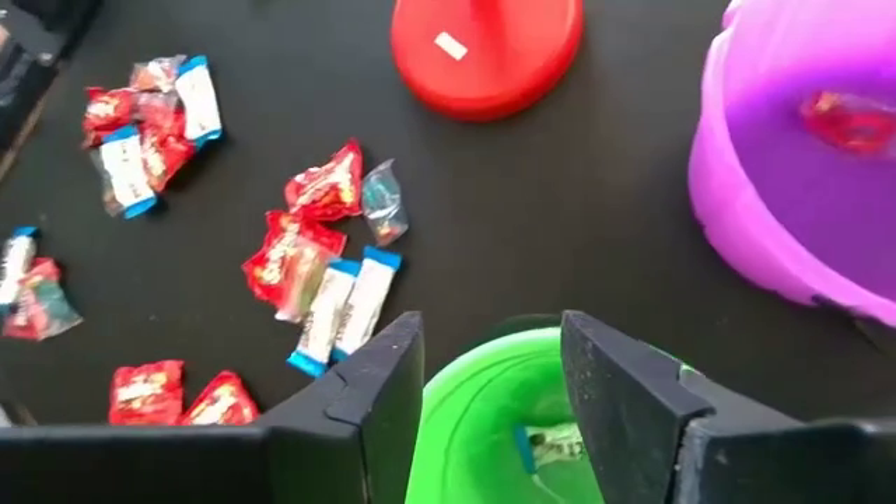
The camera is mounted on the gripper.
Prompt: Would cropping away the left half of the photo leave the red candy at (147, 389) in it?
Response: no

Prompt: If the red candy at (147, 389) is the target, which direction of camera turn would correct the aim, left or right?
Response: left

